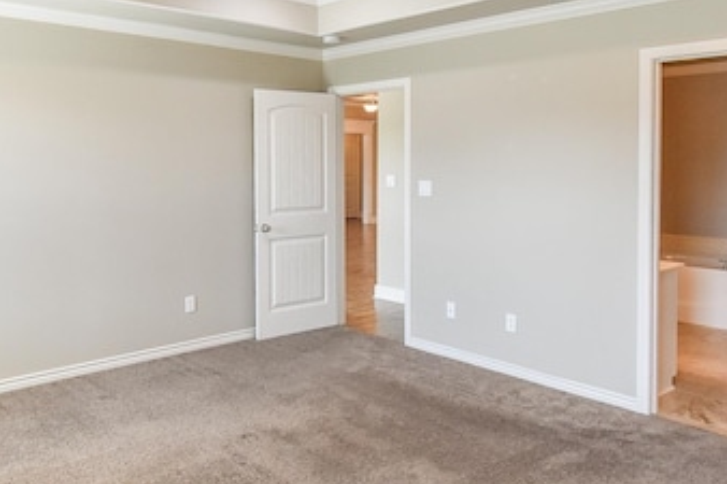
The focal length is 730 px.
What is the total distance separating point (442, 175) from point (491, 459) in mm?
2435

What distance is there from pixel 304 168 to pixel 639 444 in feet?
11.0

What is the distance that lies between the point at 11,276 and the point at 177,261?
1.19m

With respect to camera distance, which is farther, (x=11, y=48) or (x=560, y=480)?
(x=11, y=48)

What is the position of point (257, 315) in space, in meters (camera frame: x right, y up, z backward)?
(-0.85, -0.59, -5.75)

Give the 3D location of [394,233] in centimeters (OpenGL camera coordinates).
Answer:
(32, 8, -782)

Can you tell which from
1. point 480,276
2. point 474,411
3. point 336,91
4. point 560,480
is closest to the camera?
point 560,480

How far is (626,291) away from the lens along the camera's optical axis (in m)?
4.37

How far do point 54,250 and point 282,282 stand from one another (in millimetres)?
1861

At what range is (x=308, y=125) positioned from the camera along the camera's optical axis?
5996mm

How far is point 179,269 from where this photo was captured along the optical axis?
5334 millimetres

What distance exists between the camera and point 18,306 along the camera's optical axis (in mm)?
4498

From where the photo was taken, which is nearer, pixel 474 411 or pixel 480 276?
pixel 474 411

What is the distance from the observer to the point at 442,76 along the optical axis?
5355 mm

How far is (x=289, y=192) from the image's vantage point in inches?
232

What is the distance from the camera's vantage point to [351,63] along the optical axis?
19.9 ft

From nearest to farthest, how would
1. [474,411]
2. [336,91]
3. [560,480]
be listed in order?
[560,480] < [474,411] < [336,91]

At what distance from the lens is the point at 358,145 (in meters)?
15.4

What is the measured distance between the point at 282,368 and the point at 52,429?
1651 millimetres

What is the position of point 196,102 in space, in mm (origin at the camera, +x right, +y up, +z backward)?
(-1234, 1023, -5376)

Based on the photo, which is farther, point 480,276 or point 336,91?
point 336,91

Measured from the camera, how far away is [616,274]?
4417mm

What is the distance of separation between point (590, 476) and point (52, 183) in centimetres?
360
